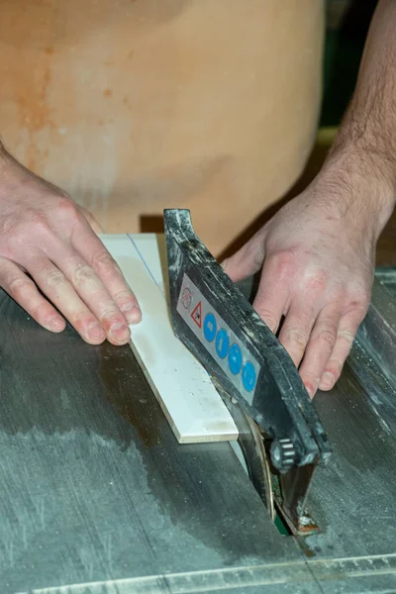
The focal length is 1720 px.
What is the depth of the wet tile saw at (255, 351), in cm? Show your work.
Opposite edges: (164, 210), (310, 531)
Real size: about 22.6 cm
Apparent size = sqrt((310 - 164)^2 + (531 - 210)^2) = 353 px
Distance from the camera = focal length * real size / apparent size = 1720 * 22.6 / 353 = 110.1 cm
